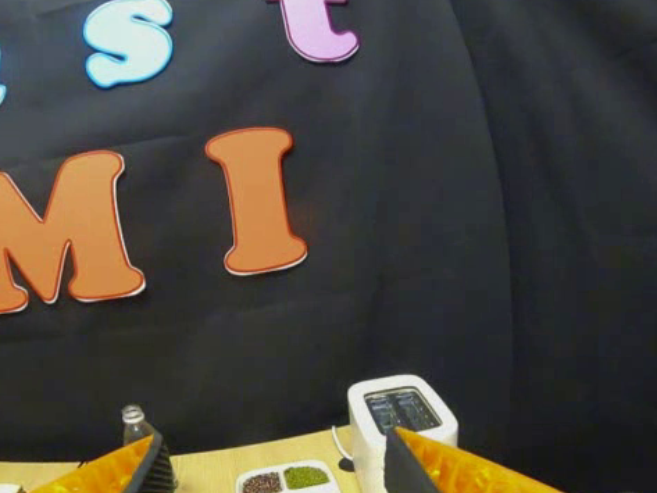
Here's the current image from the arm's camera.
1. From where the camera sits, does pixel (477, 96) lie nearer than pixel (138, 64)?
no
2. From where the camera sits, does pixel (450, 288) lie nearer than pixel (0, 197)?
no
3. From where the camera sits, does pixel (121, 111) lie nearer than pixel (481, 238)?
yes
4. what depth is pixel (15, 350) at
26.0 inches or so.
